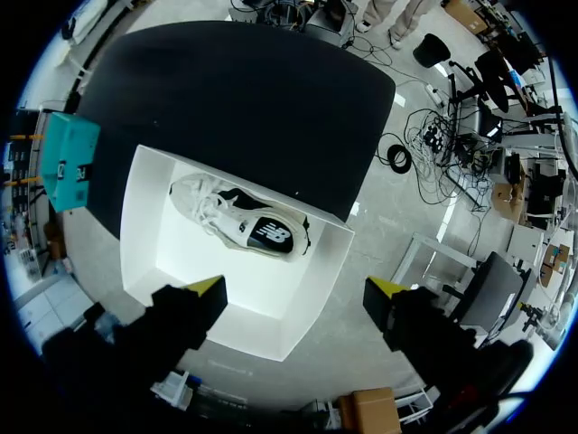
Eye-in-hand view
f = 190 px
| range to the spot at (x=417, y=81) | 40 inches |
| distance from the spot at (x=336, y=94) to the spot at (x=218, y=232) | 15 inches |
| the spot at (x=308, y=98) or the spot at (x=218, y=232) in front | the spot at (x=218, y=232) |
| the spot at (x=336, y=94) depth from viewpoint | 14 inches |
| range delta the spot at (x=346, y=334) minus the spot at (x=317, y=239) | 39 inches |
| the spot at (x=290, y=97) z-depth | 14 inches |
